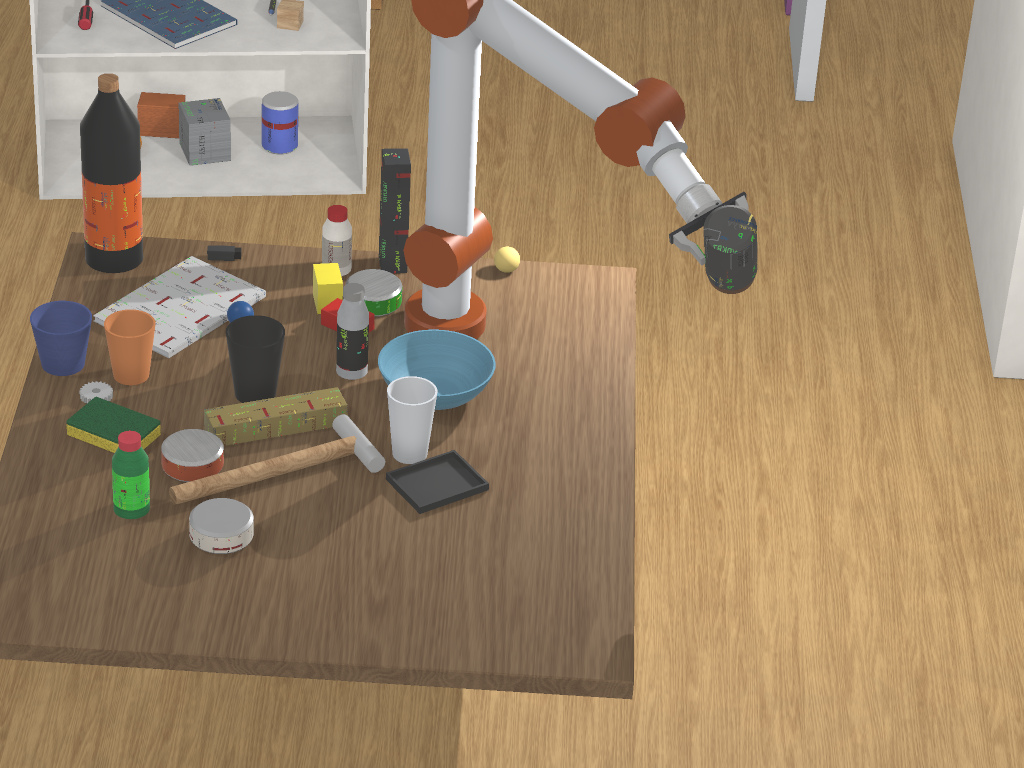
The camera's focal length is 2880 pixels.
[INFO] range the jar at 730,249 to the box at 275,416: 2 feet
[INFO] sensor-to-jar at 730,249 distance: 13 feet
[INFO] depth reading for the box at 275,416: 13 feet
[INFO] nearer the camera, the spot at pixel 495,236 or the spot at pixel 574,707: the spot at pixel 574,707
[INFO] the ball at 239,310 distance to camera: 14 feet
